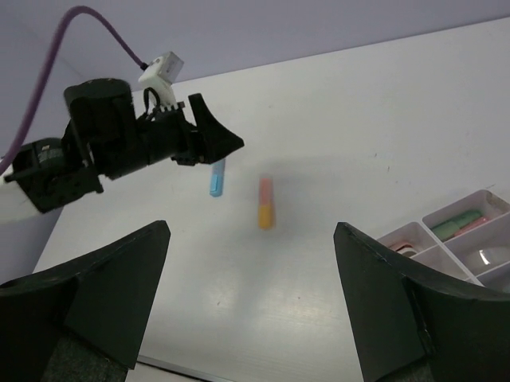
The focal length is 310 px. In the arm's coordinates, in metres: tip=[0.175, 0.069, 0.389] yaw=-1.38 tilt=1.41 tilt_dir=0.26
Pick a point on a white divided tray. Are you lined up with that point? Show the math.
White divided tray: at (475, 258)
Going straight down, the gripper lands at: (363, 323)
Error right in the image ≈ 0.155 m
Error up in the image ≈ 0.064 m
Image right, in the arm's axes = (cos(yaw), sin(yaw)) = (cos(-1.38), sin(-1.38)) = (0.190, -0.982)
Image up, in the arm's axes = (-sin(yaw), cos(yaw)) = (0.982, 0.190)
Move = error right × image right + error up × image up = 0.155 × (0.190, -0.982) + 0.064 × (0.982, 0.190) = (0.092, -0.140) m
Goal = tip + move = (0.175, 0.069) + (0.092, -0.140) = (0.267, -0.071) m
Length of the move = √(0.092² + (-0.140)²) = 0.168 m
Lined up (within 0.02 m)? 0.168 ≥ 0.02, so no
